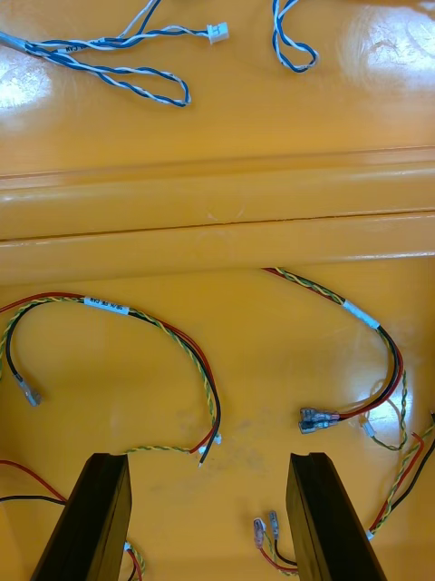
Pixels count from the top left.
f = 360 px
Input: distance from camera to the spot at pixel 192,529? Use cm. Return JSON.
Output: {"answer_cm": 24.2}
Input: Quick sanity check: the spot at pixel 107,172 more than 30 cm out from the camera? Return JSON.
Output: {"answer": false}
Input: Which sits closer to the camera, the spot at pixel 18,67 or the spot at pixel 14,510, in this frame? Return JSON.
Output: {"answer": "spot at pixel 18,67"}
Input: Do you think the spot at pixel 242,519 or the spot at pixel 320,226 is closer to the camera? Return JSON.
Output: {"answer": "spot at pixel 320,226"}
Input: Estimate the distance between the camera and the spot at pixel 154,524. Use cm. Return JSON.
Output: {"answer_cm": 24.0}
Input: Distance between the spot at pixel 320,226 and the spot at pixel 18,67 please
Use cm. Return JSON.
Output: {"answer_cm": 14.5}
